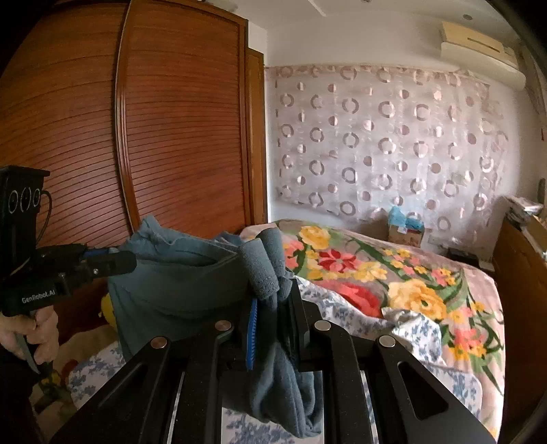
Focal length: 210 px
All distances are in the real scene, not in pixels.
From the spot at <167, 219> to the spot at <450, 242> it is 2.01m.
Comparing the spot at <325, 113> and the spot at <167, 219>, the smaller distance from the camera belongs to the spot at <167, 219>.
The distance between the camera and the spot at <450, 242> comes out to 1.34m.
